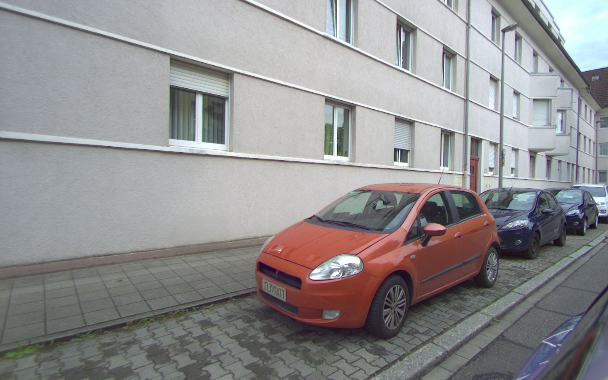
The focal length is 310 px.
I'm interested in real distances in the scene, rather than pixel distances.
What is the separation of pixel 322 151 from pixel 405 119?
13.6ft

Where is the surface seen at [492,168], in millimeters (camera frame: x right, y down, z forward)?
(9567, -849, 15633)

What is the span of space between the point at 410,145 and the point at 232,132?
668 centimetres

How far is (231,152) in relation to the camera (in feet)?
20.1

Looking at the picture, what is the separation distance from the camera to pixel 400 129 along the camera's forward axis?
33.3ft

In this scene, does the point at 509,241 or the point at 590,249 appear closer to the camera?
the point at 509,241

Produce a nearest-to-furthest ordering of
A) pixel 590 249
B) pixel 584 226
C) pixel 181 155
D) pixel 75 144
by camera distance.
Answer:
pixel 75 144 → pixel 181 155 → pixel 590 249 → pixel 584 226

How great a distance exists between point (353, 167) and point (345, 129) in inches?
46.2

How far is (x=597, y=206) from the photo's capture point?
1097cm

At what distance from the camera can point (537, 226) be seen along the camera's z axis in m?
6.52

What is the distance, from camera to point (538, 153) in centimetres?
1976

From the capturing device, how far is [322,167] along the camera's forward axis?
25.4 feet

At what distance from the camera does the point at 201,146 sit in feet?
19.5

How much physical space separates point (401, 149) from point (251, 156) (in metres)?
5.83

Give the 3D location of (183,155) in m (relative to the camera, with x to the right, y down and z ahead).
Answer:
(-2.06, -0.53, 5.55)

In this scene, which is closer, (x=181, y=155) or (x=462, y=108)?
(x=181, y=155)

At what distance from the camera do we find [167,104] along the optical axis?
5.99m

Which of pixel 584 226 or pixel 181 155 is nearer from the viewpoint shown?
pixel 181 155

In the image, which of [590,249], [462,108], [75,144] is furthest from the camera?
[462,108]

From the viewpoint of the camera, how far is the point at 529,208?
319 inches

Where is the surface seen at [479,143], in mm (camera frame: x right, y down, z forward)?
(8177, -1891, 14298)

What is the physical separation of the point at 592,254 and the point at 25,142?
36.5 ft

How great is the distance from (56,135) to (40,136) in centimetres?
18
